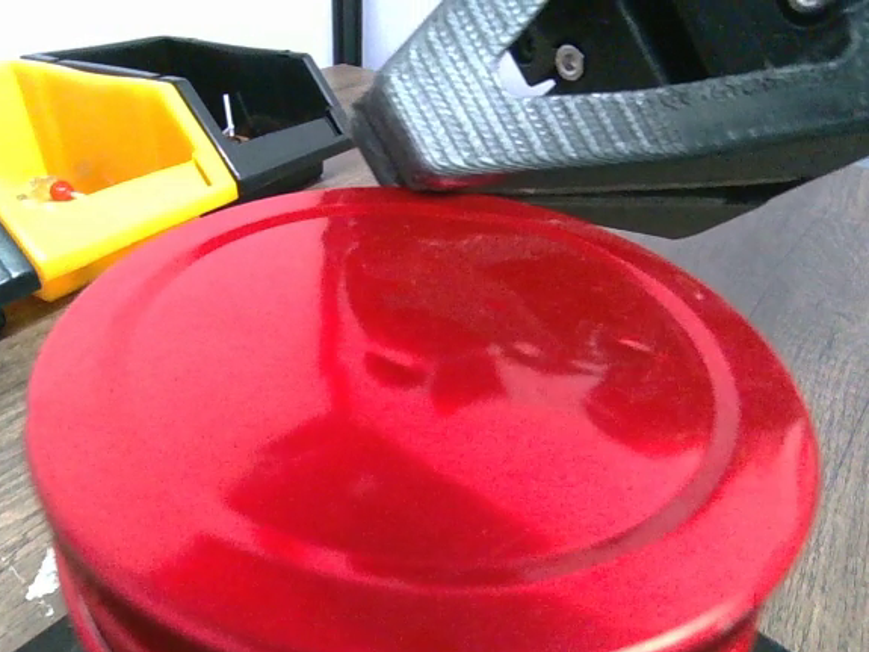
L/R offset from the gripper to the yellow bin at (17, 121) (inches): 10 to the left
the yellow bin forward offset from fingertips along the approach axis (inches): 14
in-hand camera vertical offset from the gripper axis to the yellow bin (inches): 2 up
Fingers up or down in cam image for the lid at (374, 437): up
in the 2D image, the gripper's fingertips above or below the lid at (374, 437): below
